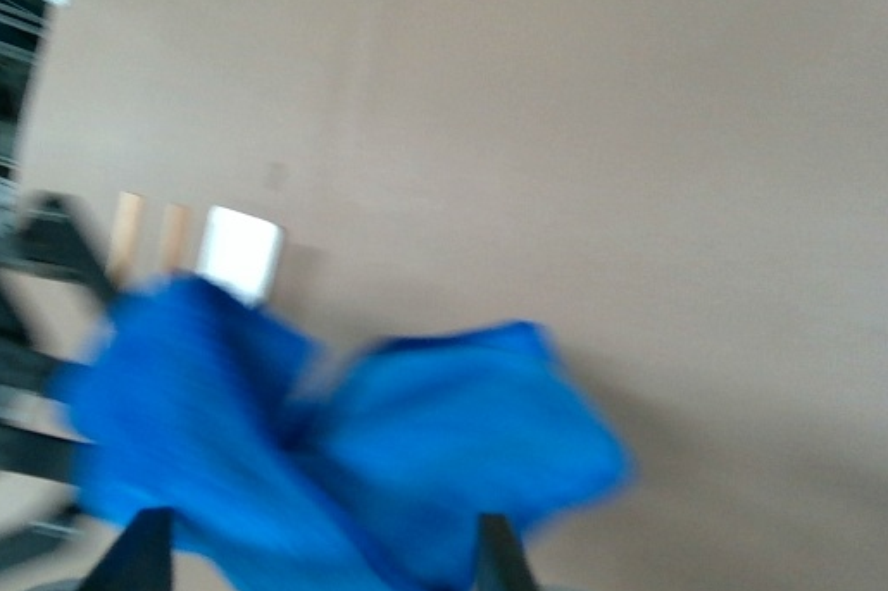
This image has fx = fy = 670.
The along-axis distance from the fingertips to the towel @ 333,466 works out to 0.036 m.
